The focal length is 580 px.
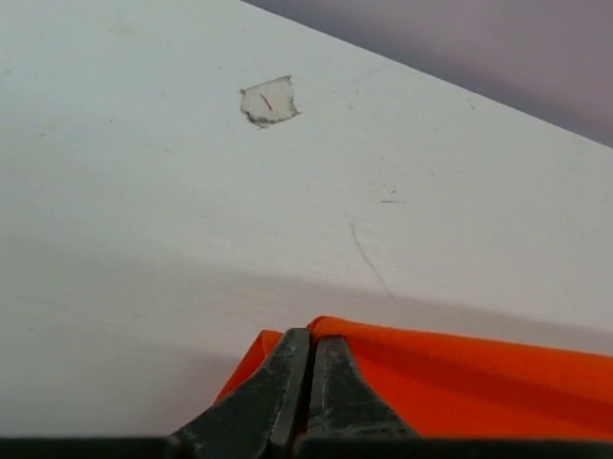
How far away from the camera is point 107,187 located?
22.6 centimetres

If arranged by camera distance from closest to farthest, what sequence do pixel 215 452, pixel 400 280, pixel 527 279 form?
pixel 215 452 < pixel 400 280 < pixel 527 279

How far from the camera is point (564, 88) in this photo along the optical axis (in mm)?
310

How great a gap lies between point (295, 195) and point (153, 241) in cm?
6.4

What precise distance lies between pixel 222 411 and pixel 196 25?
0.221 meters

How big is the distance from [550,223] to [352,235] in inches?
4.51

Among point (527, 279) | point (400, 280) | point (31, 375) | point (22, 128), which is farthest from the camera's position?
point (527, 279)

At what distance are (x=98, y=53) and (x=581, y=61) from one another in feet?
0.758

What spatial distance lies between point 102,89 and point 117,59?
1.7 cm

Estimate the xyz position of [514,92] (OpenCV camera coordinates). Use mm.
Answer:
(115, -76, 318)

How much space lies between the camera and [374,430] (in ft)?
0.262

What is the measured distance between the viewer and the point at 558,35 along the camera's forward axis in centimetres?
28.1

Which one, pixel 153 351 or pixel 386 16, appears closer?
pixel 153 351

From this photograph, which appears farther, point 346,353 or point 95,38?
point 95,38

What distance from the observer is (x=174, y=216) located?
0.230 m

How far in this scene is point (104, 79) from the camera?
0.245 m

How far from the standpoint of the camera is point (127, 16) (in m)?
0.261

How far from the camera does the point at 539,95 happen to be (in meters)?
0.317

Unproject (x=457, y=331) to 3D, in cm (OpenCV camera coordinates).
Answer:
(6.7, 4.5, 24.9)

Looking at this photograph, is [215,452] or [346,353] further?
[346,353]

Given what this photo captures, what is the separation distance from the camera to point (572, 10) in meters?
0.267

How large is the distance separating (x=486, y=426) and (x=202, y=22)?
0.705 ft

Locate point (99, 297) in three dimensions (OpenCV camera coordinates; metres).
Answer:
(-0.074, 0.025, 0.208)
